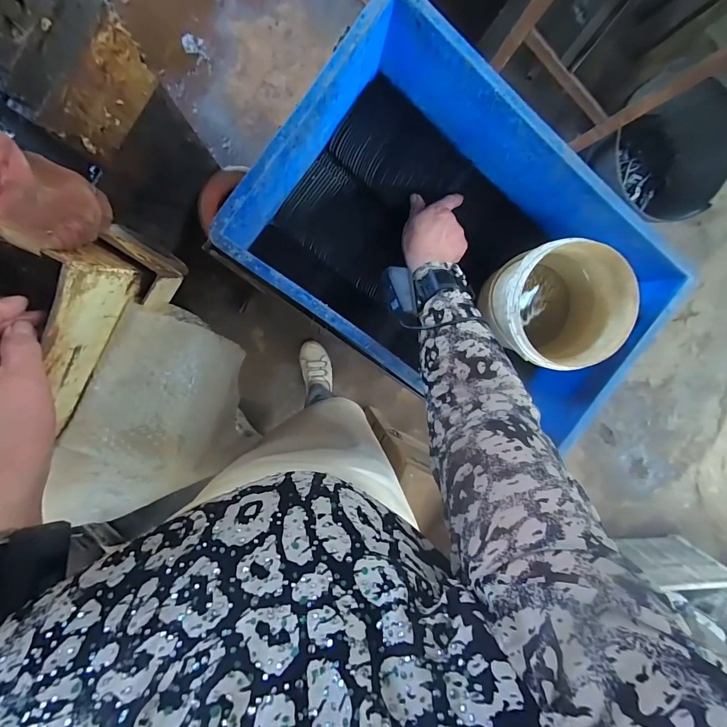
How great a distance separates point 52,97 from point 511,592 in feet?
2.15

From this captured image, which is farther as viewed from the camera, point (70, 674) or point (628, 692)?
point (70, 674)

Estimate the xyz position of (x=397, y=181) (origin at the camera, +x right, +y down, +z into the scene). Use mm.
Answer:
(50, -271, 541)

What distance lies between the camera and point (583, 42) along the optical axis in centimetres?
93.1

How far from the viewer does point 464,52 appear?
1.331 feet

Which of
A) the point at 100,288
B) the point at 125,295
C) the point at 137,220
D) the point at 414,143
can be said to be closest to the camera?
the point at 100,288

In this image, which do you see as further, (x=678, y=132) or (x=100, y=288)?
(x=678, y=132)

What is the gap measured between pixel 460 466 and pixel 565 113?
1387 millimetres

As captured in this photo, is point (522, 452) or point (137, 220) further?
point (137, 220)

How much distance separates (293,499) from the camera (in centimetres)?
22.2

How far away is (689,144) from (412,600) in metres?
1.63

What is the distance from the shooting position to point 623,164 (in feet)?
3.83

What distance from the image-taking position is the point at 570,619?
0.15 meters

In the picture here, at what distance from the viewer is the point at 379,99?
52.6cm

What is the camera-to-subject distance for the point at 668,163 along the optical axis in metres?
1.25

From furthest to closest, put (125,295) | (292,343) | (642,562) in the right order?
(642,562) > (292,343) > (125,295)

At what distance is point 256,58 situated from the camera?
1044 millimetres

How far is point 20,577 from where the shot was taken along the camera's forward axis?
0.25m

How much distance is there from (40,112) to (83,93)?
68 millimetres

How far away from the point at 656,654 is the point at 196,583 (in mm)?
199

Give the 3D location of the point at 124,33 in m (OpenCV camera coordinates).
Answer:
(-0.310, -0.427, 0.464)

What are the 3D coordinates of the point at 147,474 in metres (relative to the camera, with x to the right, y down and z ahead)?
(-0.305, 0.157, 0.515)

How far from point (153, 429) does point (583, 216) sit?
0.65m
